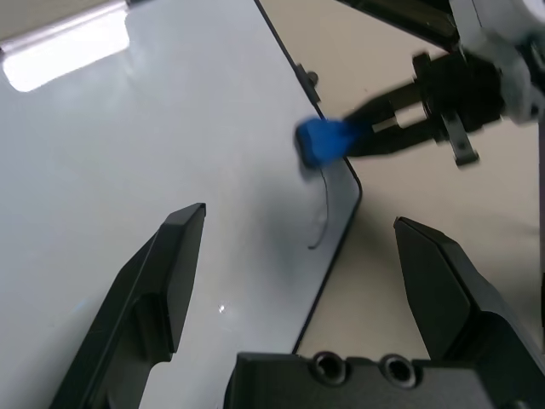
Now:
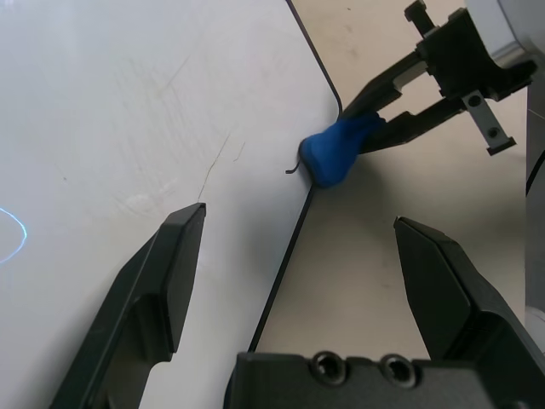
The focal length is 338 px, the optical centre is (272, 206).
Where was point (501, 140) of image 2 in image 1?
moved
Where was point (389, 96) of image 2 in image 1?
moved
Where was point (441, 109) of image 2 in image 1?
moved
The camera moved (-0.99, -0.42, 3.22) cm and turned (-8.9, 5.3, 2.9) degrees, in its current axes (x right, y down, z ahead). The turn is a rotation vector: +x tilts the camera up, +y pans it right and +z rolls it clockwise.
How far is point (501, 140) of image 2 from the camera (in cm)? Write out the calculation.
In image 1: it moved, so can't triangulate
Depth by eye ≈ 18.3 cm
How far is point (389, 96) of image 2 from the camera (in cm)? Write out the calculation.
In image 1: it moved, so can't triangulate
Depth by eye ≈ 22.9 cm
